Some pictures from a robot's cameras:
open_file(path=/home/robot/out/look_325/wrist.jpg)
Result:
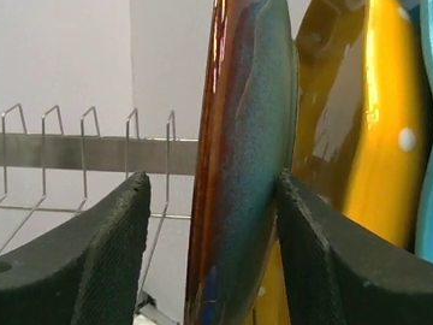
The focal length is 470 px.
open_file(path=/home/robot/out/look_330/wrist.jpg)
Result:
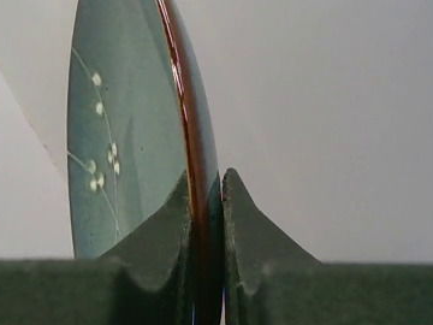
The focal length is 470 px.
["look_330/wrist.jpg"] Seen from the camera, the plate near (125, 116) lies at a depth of 8.5 inches.
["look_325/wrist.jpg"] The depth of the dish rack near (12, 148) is 14.0 inches.
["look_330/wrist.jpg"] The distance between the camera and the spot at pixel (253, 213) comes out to 4.2 inches.
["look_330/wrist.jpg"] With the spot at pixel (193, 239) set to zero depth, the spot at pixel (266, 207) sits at 14.8 inches.
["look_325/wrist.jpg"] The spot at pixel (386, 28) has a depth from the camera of 5.8 inches.
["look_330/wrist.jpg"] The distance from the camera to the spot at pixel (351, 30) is 13.1 inches.
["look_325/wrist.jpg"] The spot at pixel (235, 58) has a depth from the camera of 4.8 inches.
